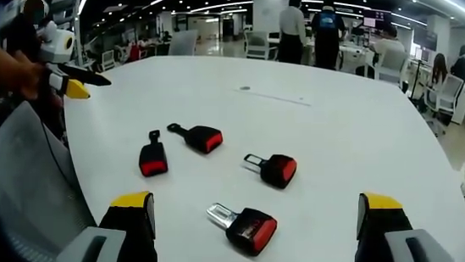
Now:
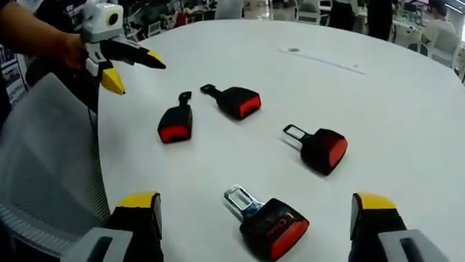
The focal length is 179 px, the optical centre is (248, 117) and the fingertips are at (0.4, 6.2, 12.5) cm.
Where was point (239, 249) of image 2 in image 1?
[225, 250]
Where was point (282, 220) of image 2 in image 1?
[257, 222]
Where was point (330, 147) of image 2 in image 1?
[283, 167]
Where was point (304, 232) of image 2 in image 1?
[275, 229]
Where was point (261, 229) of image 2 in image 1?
[243, 230]
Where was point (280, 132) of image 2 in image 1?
[241, 161]
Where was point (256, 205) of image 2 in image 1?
[233, 215]
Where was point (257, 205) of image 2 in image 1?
[234, 215]
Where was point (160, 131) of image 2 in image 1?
[141, 165]
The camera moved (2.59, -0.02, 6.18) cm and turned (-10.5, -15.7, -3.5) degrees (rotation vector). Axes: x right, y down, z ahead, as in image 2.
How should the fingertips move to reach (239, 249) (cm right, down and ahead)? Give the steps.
In image 1: (225, 250)
Lens distortion: too large to triangulate
Depth by eye ~ 13.8 cm
Right of the camera ~ -0.9 cm
Down from the camera ~ 12.7 cm
From the fingertips = (right, down, depth) - fingertips = (-0.9, 12.7, 13.8) - (0.4, 6.2, 12.5) = (-1.3, 6.5, 1.3) cm
Between the fingers? no
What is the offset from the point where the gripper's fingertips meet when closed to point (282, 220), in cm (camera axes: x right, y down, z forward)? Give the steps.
In image 1: (257, 222)
Lens distortion: large, but it has little effect on this depth
With the camera's turn undone = (257, 222) rotated by (10.5, 15.7, 3.5) degrees = (300, 187)
Shift in y = 187 - 220 = -33 px
Pixels from centre = 187 - 117 = 70 px
Depth = (focal length * move down - pixels from centre * move ahead) / shift = (179 * (-0.02) - 70 * 6.18) / (-33) = (-3.58 - 432.6) / (-33) = -436.18 / (-33) = 13.2 cm
Right of the camera ~ 2.9 cm
Down from the camera ~ 8.7 cm
From the fingertips = (right, down, depth) - fingertips = (2.9, 8.7, 13.2) - (0.4, 6.2, 12.5) = (2.5, 2.5, 0.7) cm
Between the fingers? no
